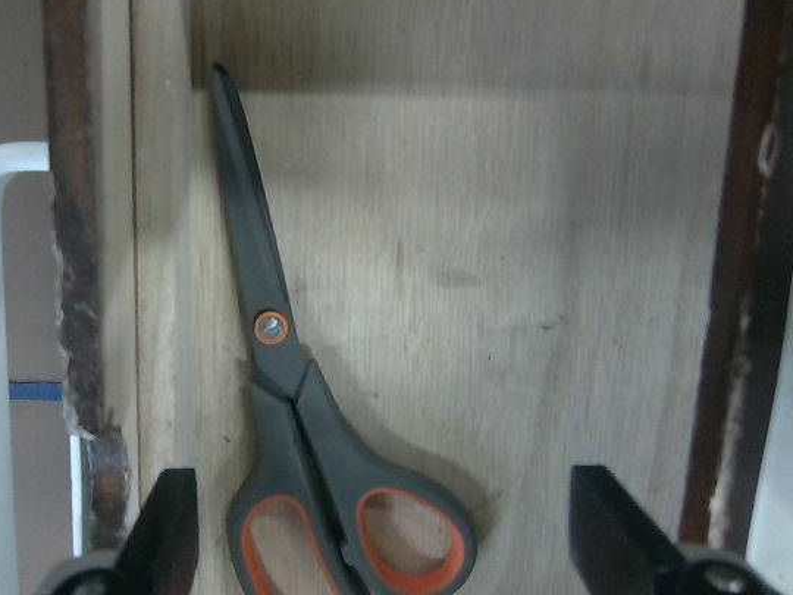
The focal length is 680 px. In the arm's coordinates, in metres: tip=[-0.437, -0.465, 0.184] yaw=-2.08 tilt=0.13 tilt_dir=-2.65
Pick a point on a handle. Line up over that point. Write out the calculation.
Handle: at (357, 476)
Spot straight below the gripper: (342, 385)
Offset right in the picture ~ 0.003 m
Offset up in the picture ~ -0.028 m
Picture right, in the arm's axes = (cos(yaw), sin(yaw)) = (cos(-2.08), sin(-2.08)) = (-0.487, -0.873)
Picture up, in the arm's axes = (-sin(yaw), cos(yaw)) = (0.873, -0.487)
Move = offset right * picture right + offset up * picture up = 0.003 * (-0.487, -0.873) + (-0.028) * (0.873, -0.487) = (-0.026, 0.011) m
Goal = tip + move = (-0.437, -0.465) + (-0.026, 0.011) = (-0.463, -0.454) m
Length of the move = sqrt((-0.026)**2 + 0.011**2) = 0.028 m
Already lined up (within 0.02 m)? 0.028 >= 0.02, so no
